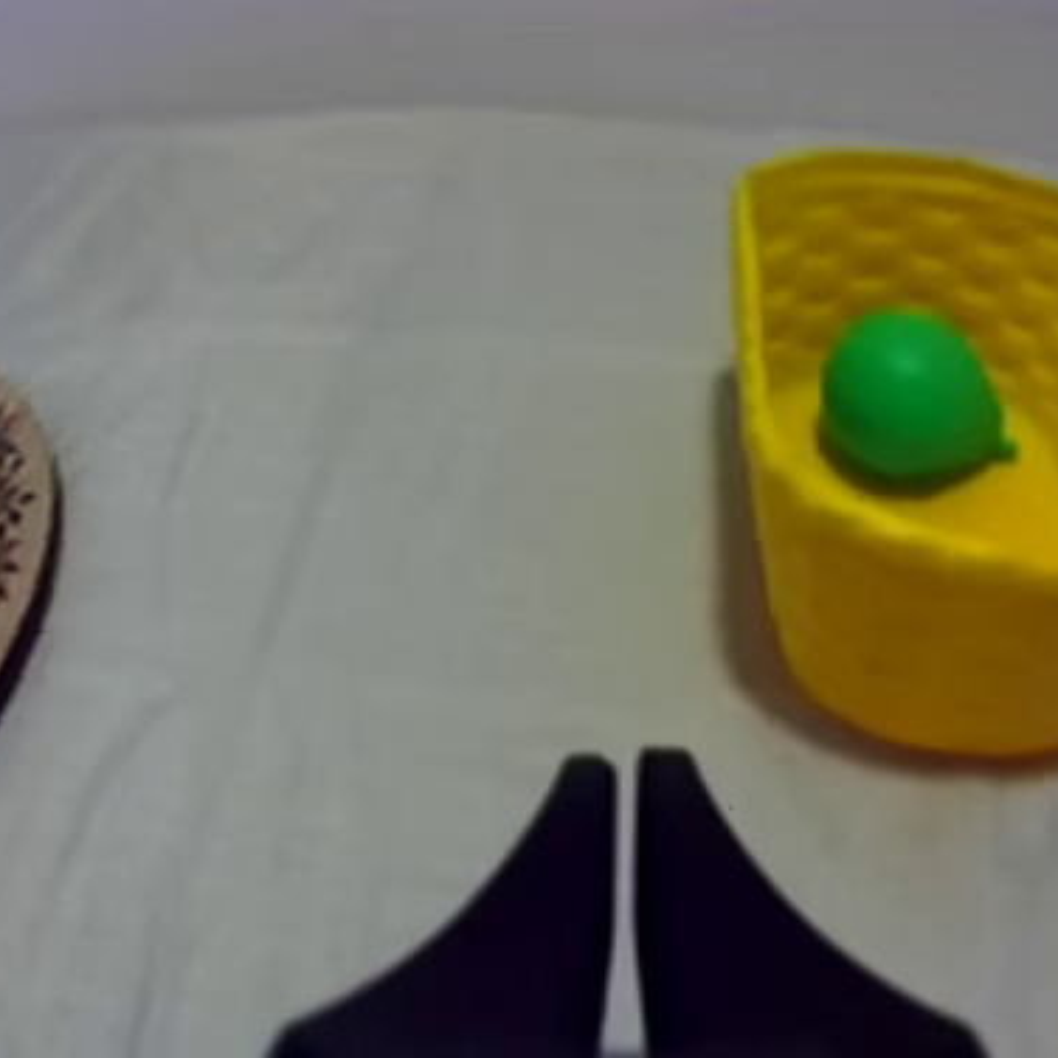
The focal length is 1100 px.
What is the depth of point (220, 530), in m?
0.36
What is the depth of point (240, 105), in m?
0.59
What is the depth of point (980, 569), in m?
0.25
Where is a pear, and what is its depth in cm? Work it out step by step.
Pixel: (913, 398)
Edges: (864, 316), (941, 489)
Span in pixels = √((941 - 864)² + (489 - 316)²) = 189 px
Real span ≈ 6.9 cm
Distance from the camera = focal length · real span / span in pixels = 1100 · 6.9 / 189 = 40.2 cm
